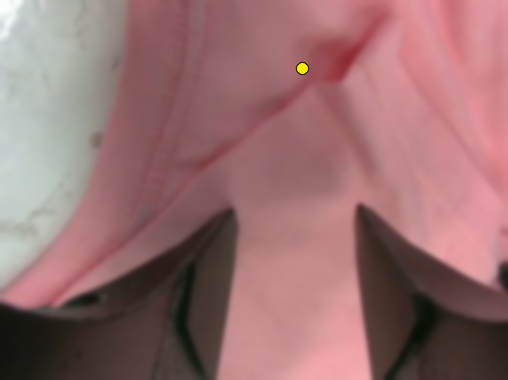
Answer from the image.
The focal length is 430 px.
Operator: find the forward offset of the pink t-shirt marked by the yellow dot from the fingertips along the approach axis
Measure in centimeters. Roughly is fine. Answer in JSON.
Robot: {"estimate_cm": 4}
